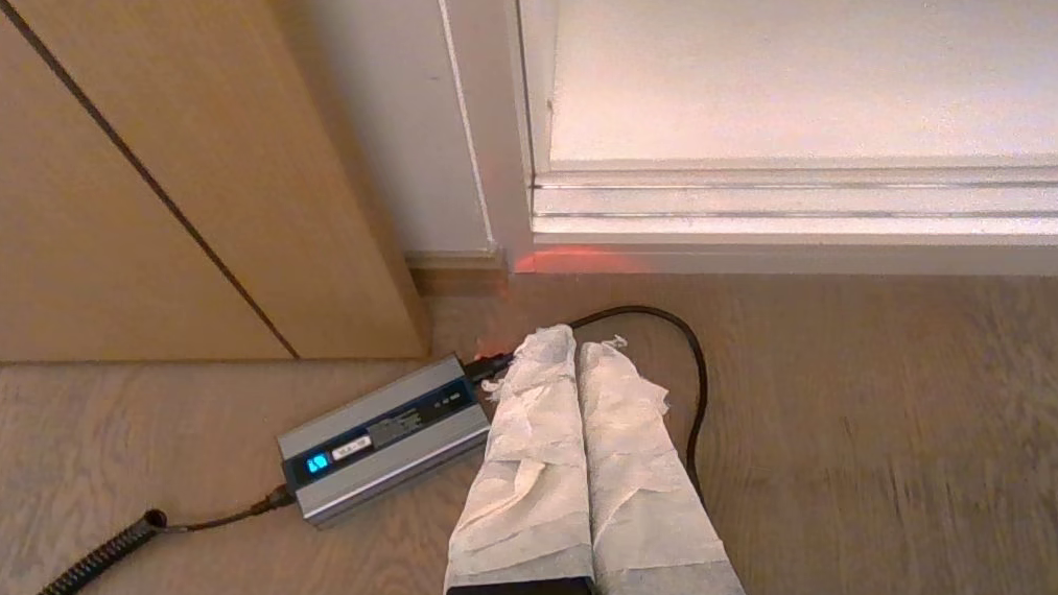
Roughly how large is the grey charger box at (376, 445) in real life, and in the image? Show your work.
Actual size: about 22.3 cm
Edge pixels: (290, 487), (476, 398)
Apparent size = sqrt((476 - 290)^2 + (487 - 398)^2) = 206 px
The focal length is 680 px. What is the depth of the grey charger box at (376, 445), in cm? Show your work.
Distance = focal length * actual size / apparent size = 680 * 22.3 / 206 = 73.6 cm
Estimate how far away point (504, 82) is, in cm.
61.1
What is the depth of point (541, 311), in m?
0.86
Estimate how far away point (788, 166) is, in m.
0.82
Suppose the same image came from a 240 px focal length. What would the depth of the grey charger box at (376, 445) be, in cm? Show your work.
Distance = focal length * actual size / apparent size = 240 * 22.3 / 206 = 26.0 cm
